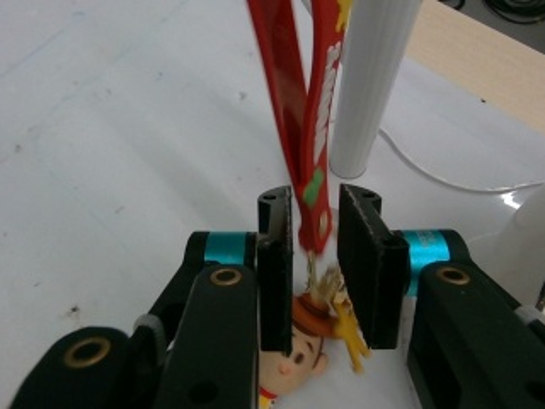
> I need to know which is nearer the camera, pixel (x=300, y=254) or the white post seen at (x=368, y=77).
the white post seen at (x=368, y=77)
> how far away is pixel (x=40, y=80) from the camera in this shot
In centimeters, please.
~25.1 centimeters
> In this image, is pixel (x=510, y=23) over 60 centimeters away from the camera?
yes
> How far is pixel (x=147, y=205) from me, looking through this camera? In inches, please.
~8.2 inches
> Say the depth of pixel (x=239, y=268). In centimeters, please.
~7.2 centimeters
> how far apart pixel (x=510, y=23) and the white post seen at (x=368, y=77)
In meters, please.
~1.256 meters
